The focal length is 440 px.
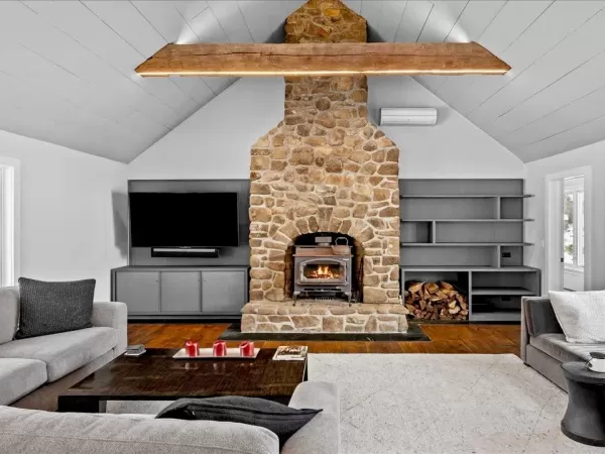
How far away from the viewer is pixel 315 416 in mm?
1501

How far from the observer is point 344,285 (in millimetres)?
5448

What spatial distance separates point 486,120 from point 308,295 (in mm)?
3231

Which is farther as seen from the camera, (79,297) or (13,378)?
(79,297)

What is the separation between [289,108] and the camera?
5604 millimetres

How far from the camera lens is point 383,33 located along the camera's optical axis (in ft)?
17.7

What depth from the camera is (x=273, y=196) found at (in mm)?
5565

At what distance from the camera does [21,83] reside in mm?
3591

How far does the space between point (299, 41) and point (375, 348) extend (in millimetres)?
3763

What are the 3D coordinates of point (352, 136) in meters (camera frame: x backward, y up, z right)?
(-5.53, 1.13, 0.63)

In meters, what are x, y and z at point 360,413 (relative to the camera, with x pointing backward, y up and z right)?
(-3.05, -1.29, 0.40)

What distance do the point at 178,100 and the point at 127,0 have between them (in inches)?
89.3

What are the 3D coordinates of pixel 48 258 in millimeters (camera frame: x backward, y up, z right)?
(-4760, -330, -2621)

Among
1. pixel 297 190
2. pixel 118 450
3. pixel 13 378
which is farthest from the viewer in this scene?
pixel 297 190

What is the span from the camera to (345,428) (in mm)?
2821

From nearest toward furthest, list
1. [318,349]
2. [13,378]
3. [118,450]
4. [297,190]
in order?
[118,450] → [13,378] → [318,349] → [297,190]

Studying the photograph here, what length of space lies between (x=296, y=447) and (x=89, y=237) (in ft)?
16.3

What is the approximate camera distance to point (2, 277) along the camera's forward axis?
14.0ft

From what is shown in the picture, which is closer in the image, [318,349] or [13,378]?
[13,378]

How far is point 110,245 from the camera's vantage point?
6.06 metres

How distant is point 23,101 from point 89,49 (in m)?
0.75

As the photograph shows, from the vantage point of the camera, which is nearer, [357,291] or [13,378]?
[13,378]

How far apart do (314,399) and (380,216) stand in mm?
3936
